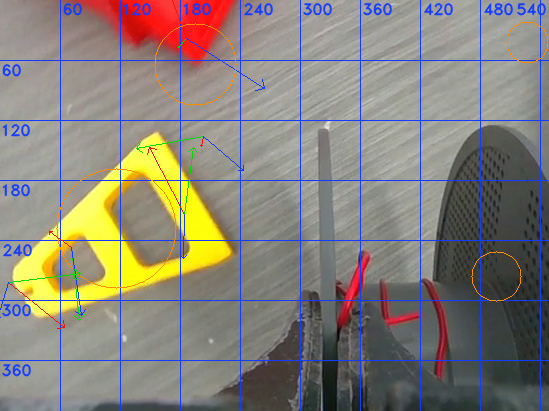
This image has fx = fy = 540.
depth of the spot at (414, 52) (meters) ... 0.387
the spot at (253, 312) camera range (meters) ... 0.358
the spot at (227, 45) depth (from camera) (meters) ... 0.396
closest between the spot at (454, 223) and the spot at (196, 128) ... spot at (454, 223)
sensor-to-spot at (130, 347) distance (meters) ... 0.359
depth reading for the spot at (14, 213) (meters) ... 0.381
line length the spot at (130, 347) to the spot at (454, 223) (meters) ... 0.235
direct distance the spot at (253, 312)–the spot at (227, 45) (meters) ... 0.190
